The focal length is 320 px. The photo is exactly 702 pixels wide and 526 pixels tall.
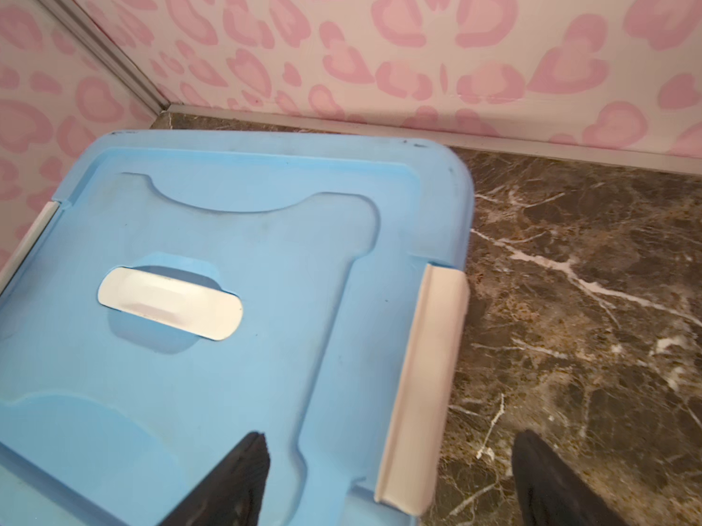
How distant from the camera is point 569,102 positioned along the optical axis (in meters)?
0.318

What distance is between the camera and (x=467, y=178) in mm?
160

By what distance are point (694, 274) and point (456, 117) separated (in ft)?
0.965

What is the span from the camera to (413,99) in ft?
1.347

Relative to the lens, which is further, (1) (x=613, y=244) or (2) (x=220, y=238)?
(1) (x=613, y=244)

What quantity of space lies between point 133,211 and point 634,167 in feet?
1.524

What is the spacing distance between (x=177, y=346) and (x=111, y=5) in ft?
1.919

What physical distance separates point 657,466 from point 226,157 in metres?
0.390

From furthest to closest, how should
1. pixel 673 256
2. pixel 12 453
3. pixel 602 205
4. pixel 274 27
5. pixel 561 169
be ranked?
pixel 274 27
pixel 561 169
pixel 602 205
pixel 673 256
pixel 12 453

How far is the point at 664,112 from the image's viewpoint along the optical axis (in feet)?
0.923

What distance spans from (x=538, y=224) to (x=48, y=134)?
30.14 inches

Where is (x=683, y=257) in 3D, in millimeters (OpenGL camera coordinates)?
(304, 5, -255)

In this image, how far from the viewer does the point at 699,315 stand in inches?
9.27

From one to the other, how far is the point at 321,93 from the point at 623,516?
1.795 ft

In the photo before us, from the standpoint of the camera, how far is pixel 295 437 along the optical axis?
5.58 inches

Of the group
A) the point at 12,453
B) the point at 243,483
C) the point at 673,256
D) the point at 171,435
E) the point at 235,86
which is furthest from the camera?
the point at 235,86

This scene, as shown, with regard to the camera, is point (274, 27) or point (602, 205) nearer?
point (602, 205)

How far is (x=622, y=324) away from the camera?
25.4 cm

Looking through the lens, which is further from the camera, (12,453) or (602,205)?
(602,205)

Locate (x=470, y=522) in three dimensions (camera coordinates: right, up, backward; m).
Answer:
(0.098, -0.197, -0.243)

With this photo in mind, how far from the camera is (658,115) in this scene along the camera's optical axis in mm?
286

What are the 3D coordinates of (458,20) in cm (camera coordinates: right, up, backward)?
(10.8, 22.4, -30.5)

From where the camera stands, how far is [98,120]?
0.641 metres
